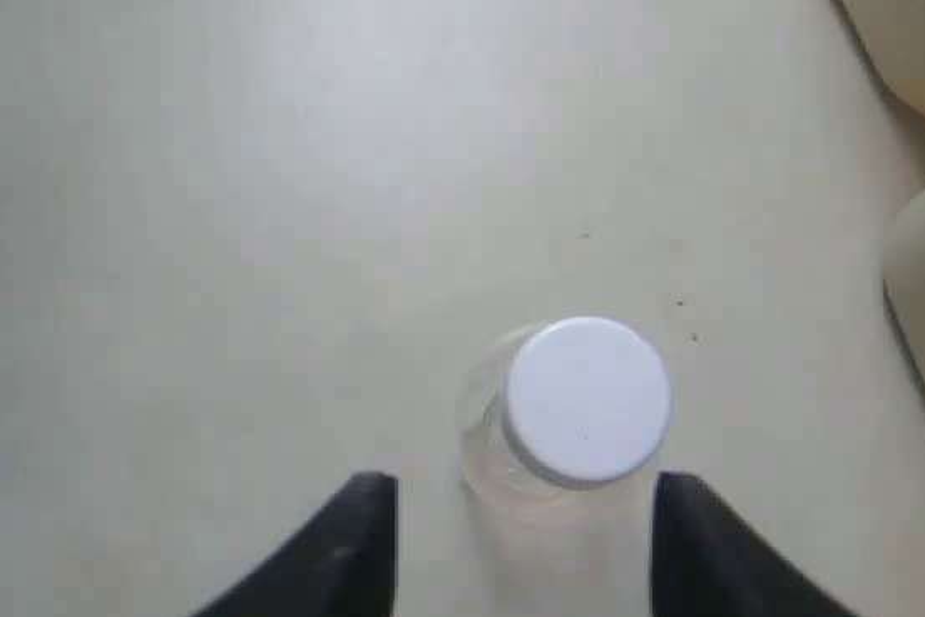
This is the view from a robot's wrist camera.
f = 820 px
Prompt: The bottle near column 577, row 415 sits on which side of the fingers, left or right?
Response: right

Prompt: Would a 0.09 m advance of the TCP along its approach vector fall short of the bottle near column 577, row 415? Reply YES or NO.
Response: NO

